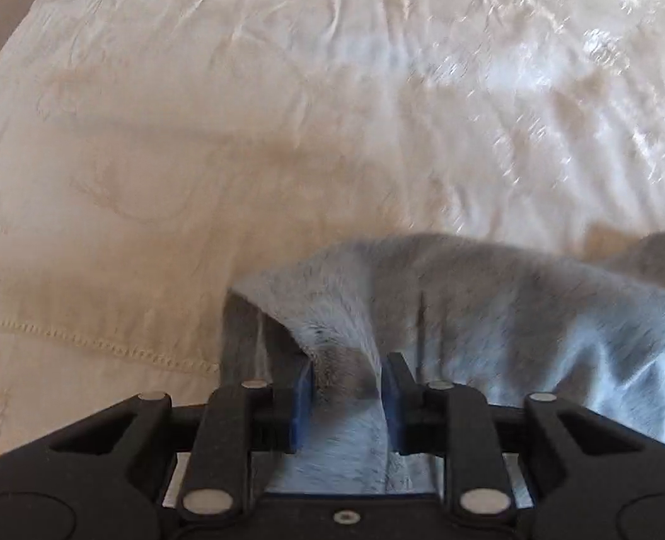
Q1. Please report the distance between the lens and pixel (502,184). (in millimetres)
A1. Roughly 288 mm.

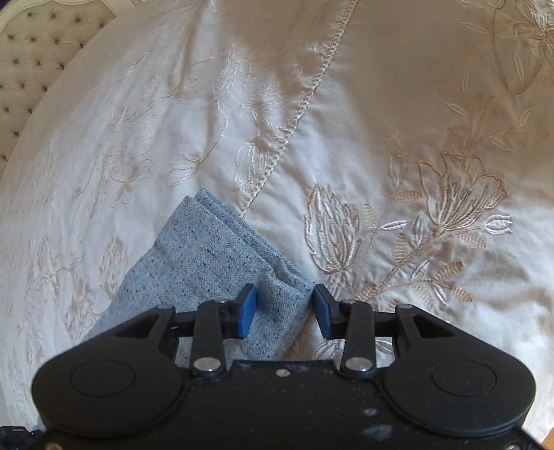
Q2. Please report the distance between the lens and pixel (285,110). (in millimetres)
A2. Roughly 194 mm.

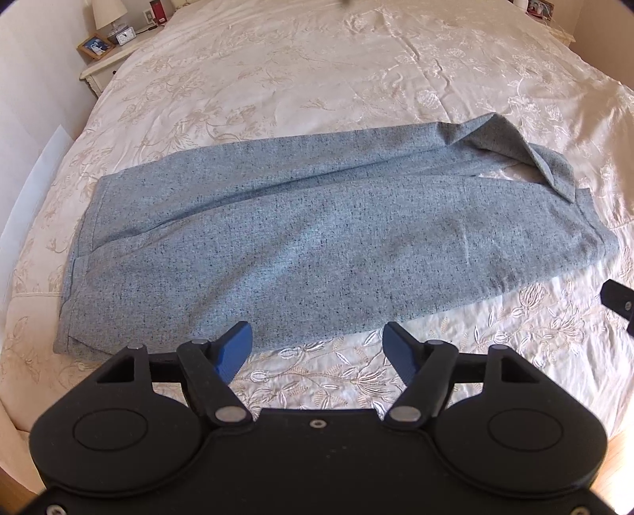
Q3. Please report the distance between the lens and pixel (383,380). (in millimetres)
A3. Roughly 282 mm.

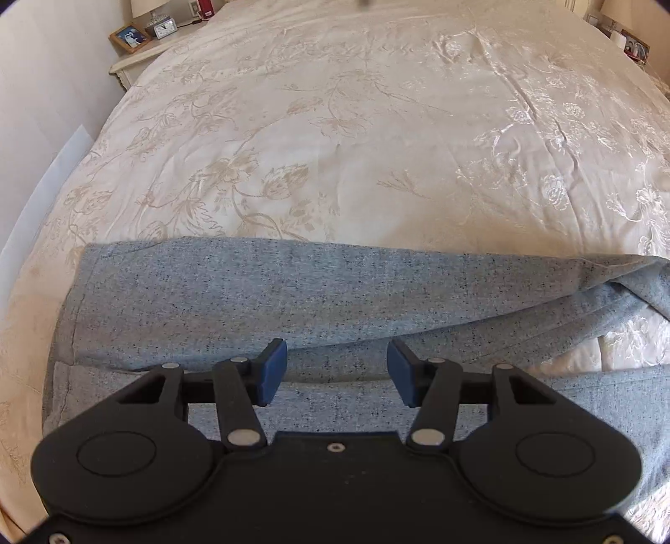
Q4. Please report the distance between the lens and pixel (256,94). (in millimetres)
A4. Roughly 463 mm.

